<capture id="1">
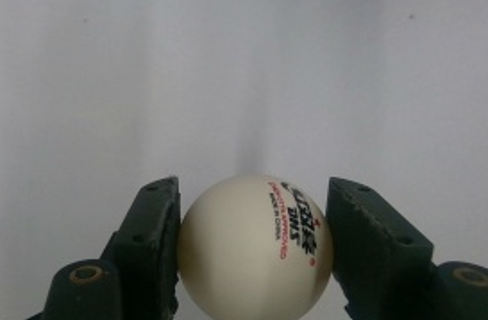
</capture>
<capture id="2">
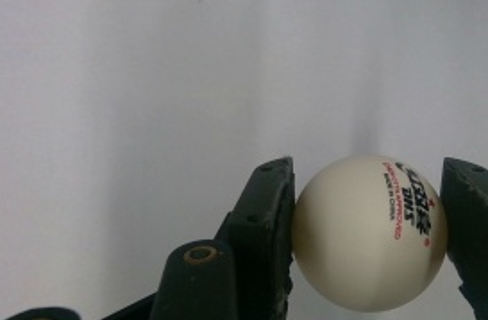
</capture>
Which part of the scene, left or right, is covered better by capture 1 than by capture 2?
right
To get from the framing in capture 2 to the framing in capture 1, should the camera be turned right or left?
right
